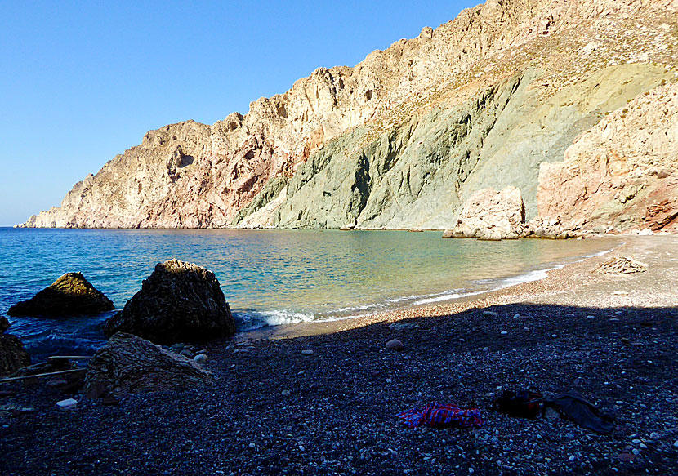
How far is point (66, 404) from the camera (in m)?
5.570
